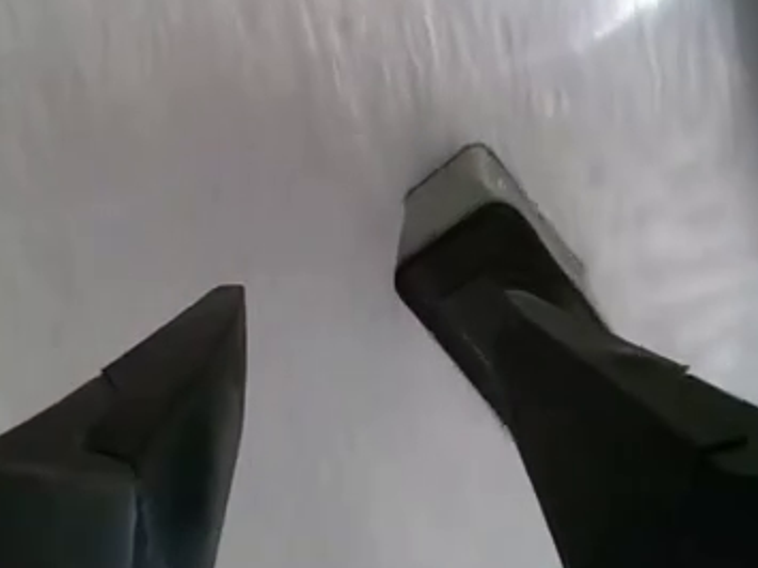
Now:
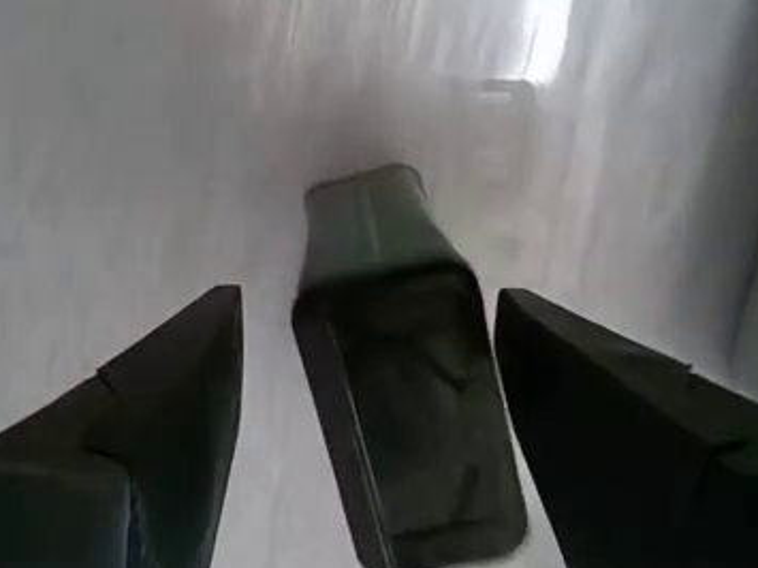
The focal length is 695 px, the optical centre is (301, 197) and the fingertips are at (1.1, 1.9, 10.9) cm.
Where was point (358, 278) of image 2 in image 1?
[427, 246]
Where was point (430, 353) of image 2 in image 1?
[502, 275]
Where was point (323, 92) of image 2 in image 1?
[386, 115]
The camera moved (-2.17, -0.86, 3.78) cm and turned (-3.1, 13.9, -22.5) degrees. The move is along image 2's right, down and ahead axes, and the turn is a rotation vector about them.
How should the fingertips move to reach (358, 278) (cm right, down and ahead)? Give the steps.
In image 1: (427, 246)
Lens distortion: small
With the camera's turn undone = (427, 246) rotated by (3.1, -13.9, 22.5) degrees = (240, 220)
Parallax in x = 240 − 358 = -118 px
Pixels from centre = 240 − 301 = -61 px
Depth = (focal length × move right − pixels from centre × move ahead) ÷ parallax = (695 × (-2.17) − (-61) × 3.78) ÷ (-118) = (-1508.15 − (-230.58)) ÷ (-118) = -1277.57 ÷ (-118) = 10.8 cm
Right of the camera = (x − centre x) × depth ÷ focal length = (358 − 301) × 10.8 ÷ 695 = 0.9 cm
Down from the camera = (y − centre y) × depth ÷ focal length = (278 − 197) × 10.8 ÷ 695 = 1.3 cm
From the fingertips = (right, down, depth) − fingertips = (0.9, 1.3, 10.8) − (1.1, 1.9, 10.9) = (-0.2, -0.6, -0.1) cm
Between the fingers? yes
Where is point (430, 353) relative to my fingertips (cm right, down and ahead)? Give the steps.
In image 1: (502, 275)
Lens distortion: small
With the camera's turn undone = (502, 275) rotated by (3.1, -13.9, 22.5) degrees = (296, 272)
Parallax in x = 296 − 430 = -134 px
Pixels from centre = 296 − 301 = -5 px
Depth = (focal length × move right − pixels from centre × move ahead) ÷ parallax = (695 × (-2.17) − (-5) × 3.78) ÷ (-134) = (-1508.15 − (-18.9)) ÷ (-134) = -1489.25 ÷ (-134) = 11.1 cm
Right of the camera = (x − centre x) × depth ÷ focal length = (430 − 301) × 11.1 ÷ 695 = 2.1 cm
Down from the camera = (y − centre y) × depth ÷ focal length = (353 − 197) × 11.1 ÷ 695 = 2.5 cm
From the fingertips = (right, down, depth) − fingertips = (2.1, 2.5, 11.1) − (1.1, 1.9, 10.9) = (1.0, 0.6, 0.2) cm
Between the fingers? yes
